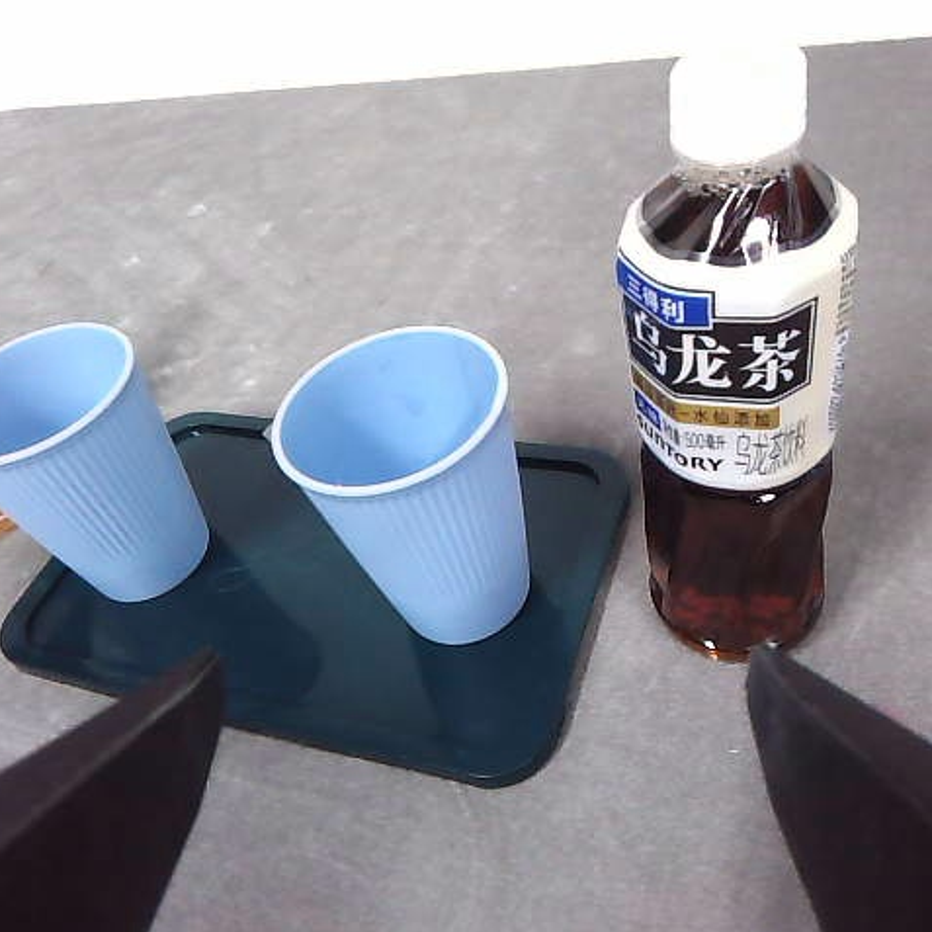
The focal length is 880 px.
**Which border of the image, right or left, is farther from the bottle at <735, 253>?**
left

**To get the bottle at <735, 253> out of the picture by the shortest sideways route, do I slide it left or right?**
right

